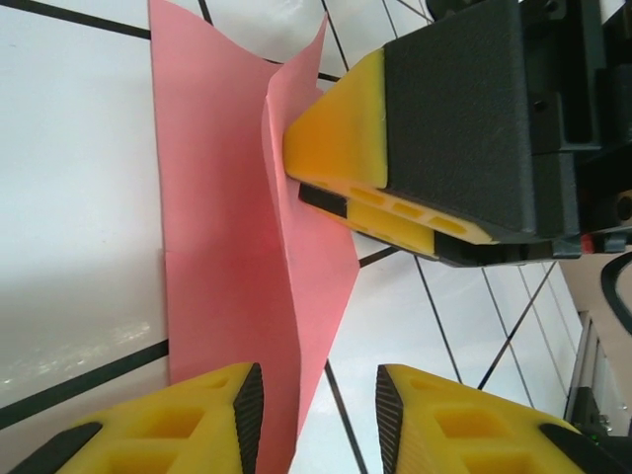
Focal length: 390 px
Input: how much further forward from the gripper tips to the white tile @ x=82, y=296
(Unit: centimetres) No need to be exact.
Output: 1 cm
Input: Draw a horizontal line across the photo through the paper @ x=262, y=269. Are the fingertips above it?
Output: no
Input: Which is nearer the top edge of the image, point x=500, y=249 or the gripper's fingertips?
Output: point x=500, y=249
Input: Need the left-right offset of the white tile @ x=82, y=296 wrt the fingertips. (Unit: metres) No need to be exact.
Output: left 0.06 m
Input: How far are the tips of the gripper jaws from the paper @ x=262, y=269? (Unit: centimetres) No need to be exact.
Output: 5 cm
